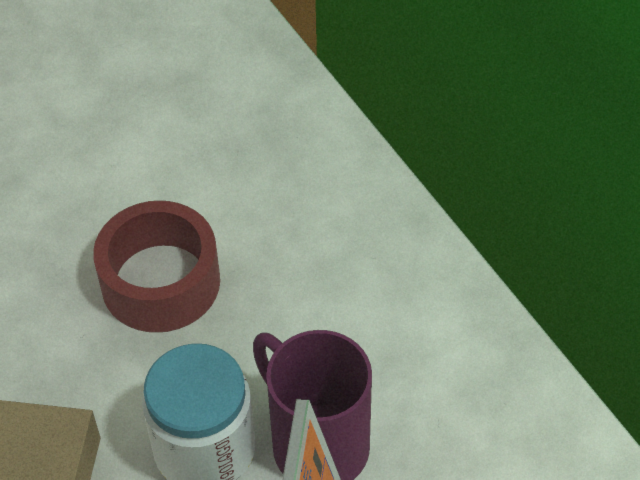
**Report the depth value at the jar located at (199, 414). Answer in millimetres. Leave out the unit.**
986

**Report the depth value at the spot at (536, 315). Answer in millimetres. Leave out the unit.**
1691

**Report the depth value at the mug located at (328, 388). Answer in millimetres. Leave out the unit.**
1075

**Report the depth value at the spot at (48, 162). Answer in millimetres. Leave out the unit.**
1251

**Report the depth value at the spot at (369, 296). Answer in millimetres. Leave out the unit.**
1161

